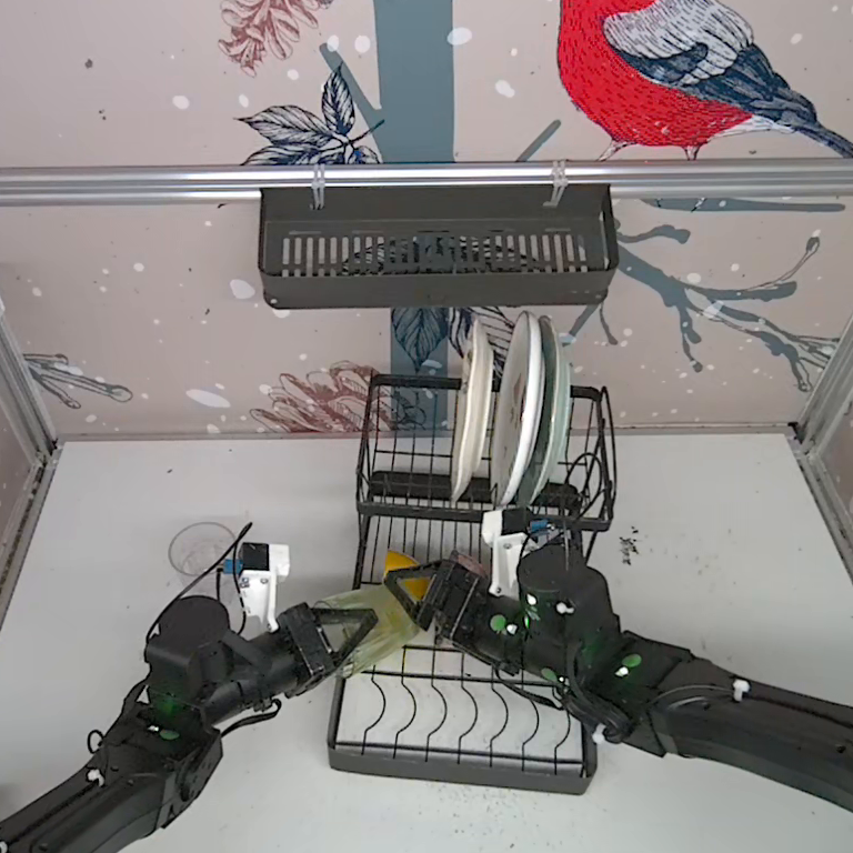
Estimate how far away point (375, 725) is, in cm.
91.3
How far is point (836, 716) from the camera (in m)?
0.516
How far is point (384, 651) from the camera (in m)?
0.811
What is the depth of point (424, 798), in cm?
88.0
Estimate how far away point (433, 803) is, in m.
0.878
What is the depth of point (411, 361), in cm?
119.3
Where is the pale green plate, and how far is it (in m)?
(557, 377), 0.755 m
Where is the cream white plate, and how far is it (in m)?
(473, 412), 0.764 m
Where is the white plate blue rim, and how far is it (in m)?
(518, 443), 0.757 m
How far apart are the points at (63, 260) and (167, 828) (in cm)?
75.2
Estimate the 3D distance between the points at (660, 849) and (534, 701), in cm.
26.8
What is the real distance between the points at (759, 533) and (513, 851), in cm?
57.0
